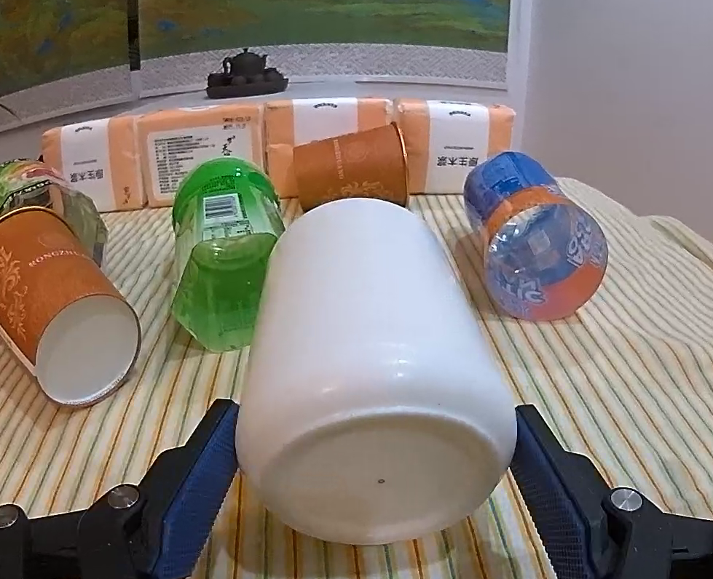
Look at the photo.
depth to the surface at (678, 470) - 130 mm
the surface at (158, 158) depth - 355 mm
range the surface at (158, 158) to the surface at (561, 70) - 1475 mm
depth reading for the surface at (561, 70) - 1324 mm
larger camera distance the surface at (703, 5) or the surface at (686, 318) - the surface at (703, 5)
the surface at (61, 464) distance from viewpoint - 135 mm
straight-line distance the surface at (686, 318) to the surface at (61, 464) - 326 mm
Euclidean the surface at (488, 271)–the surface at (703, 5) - 1026 mm
